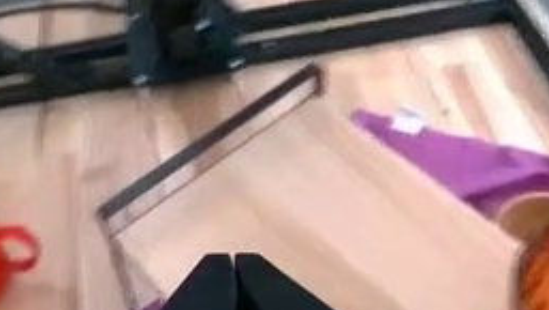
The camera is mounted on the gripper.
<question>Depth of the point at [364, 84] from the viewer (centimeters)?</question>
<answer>Maybe 76.9 cm.</answer>
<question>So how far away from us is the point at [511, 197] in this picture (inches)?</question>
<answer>It's about 25.6 in away.</answer>
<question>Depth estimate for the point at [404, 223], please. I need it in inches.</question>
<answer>The camera is 18.9 in from the point at [404, 223].</answer>
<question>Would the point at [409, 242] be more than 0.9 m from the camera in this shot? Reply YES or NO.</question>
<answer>NO</answer>
